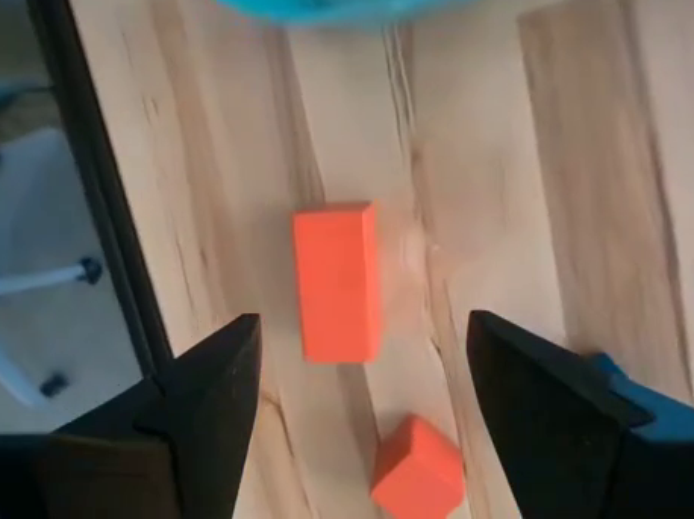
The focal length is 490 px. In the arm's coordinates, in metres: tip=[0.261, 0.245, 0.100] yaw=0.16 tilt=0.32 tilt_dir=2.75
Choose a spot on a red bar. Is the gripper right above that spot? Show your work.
Red bar: at (337, 282)
Spot straight below the gripper: (413, 245)
Offset right in the image: about -0.024 m
Offset up in the image: about -0.008 m
Image right, in the arm's axes = (cos(yaw), sin(yaw)) = (cos(0.16), sin(0.16)) = (0.987, 0.159)
Image up, in the arm's axes = (-sin(yaw), cos(yaw)) = (-0.159, 0.987)
Move = offset right * image right + offset up * image up = -0.024 * (0.987, 0.159) + (-0.008) * (-0.159, 0.987) = (-0.022, -0.012) m
Goal = tip + move = (0.261, 0.245) + (-0.022, -0.012) = (0.239, 0.233) m
Length of the move = sqrt((-0.022)^2 + (-0.012)^2) = 0.025 m
Lined up (within 0.02 m)? 0.025 >= 0.02, so no
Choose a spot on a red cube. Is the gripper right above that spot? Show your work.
Red cube: at (417, 466)
Spot straight below the gripper: (413, 245)
Offset right in the image: about 0.007 m
Offset up in the image: about -0.087 m
Image right, in the arm's axes = (cos(yaw), sin(yaw)) = (cos(0.16), sin(0.16)) = (0.987, 0.159)
Image up, in the arm's axes = (-sin(yaw), cos(yaw)) = (-0.159, 0.987)
Move = offset right * image right + offset up * image up = 0.007 * (0.987, 0.159) + (-0.087) * (-0.159, 0.987) = (0.021, -0.085) m
Goal = tip + move = (0.261, 0.245) + (0.021, -0.085) = (0.282, 0.160) m
Length of the move = sqrt(0.021^2 + (-0.085)^2) = 0.088 m
Lined up (within 0.02 m)? 0.088 >= 0.02, so no
